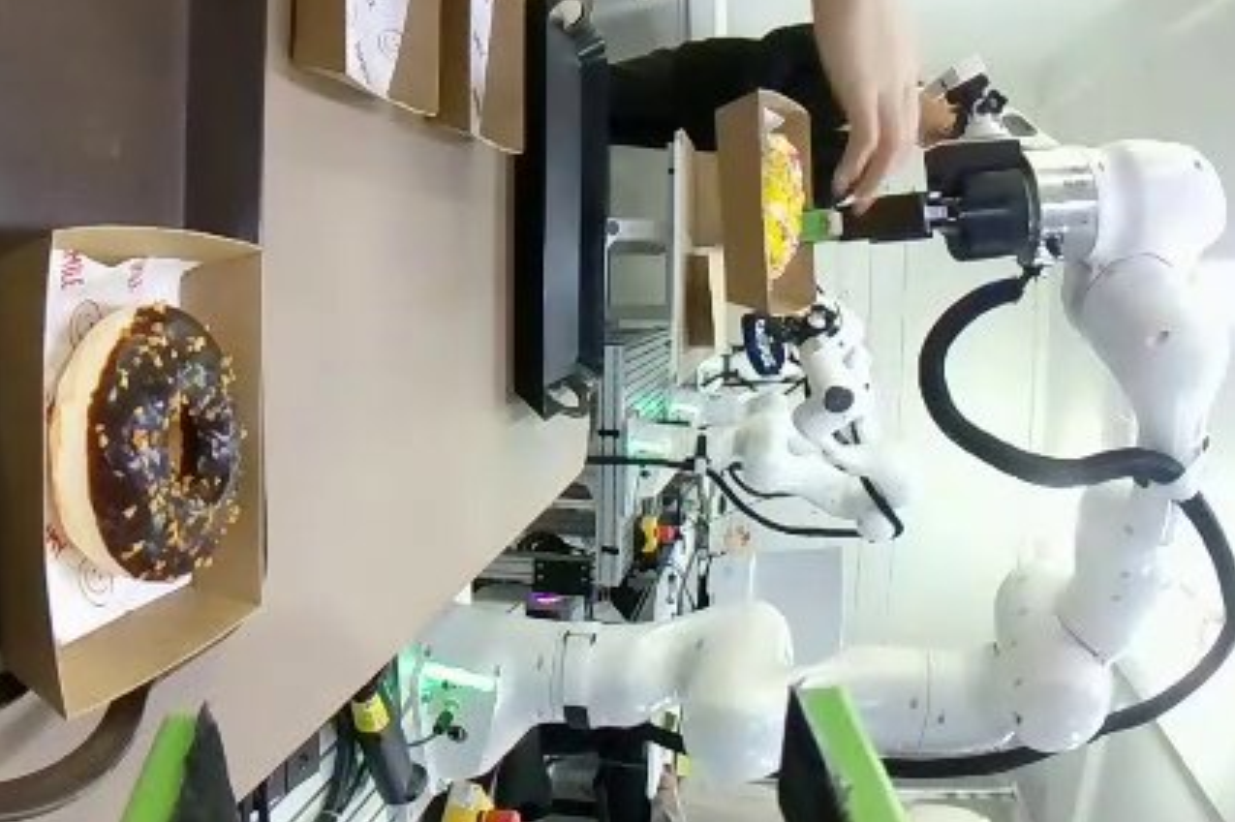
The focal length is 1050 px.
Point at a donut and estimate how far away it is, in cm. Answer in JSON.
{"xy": [140, 419], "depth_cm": 31.9}
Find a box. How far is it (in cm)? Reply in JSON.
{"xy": [140, 657], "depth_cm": 32.8}
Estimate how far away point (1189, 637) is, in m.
3.280
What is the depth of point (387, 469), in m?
0.640
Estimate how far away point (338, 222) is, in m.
0.557
